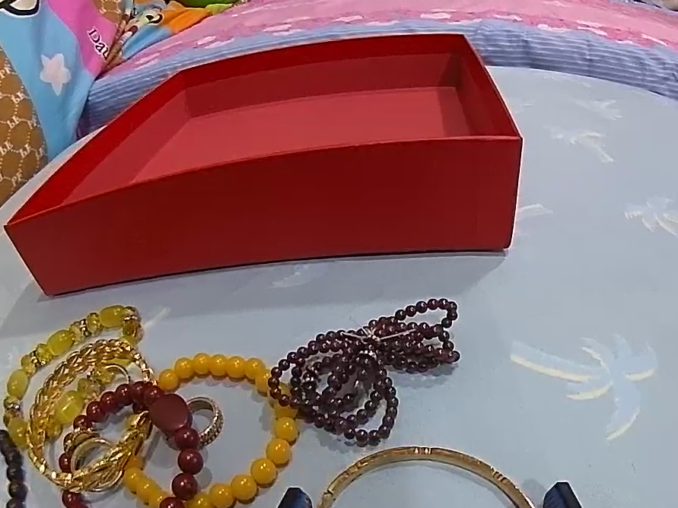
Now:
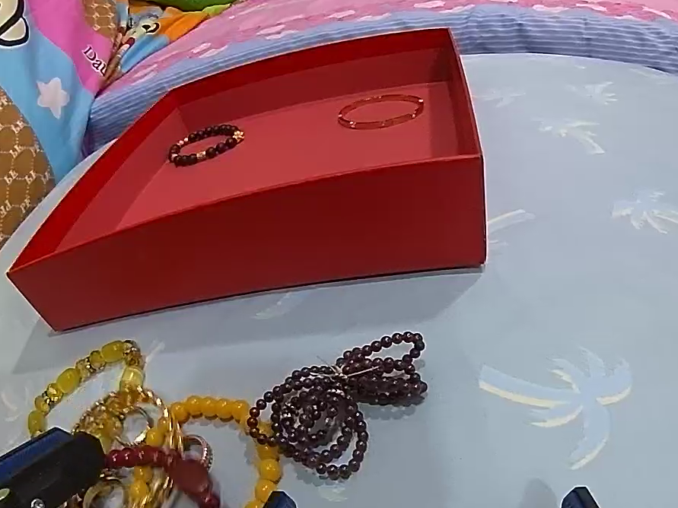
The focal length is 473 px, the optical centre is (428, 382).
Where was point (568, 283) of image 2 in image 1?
[589, 271]
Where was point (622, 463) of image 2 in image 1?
[654, 436]
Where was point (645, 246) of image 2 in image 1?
[658, 245]
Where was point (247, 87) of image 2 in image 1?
[258, 75]
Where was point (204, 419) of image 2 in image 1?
[212, 379]
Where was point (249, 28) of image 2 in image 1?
[255, 25]
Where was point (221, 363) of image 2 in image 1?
[234, 329]
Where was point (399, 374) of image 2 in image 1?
[433, 340]
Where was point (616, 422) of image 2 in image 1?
[645, 398]
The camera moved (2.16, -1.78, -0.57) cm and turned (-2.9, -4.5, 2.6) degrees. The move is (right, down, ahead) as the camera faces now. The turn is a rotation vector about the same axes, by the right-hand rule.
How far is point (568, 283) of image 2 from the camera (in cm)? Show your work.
Match in image 1: (589, 271)
Lens distortion: too large to triangulate
Estimated depth ~ 17.8 cm
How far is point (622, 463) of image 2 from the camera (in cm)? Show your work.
Match in image 1: (654, 436)
Lens distortion: too large to triangulate
Estimated depth ~ 13.4 cm
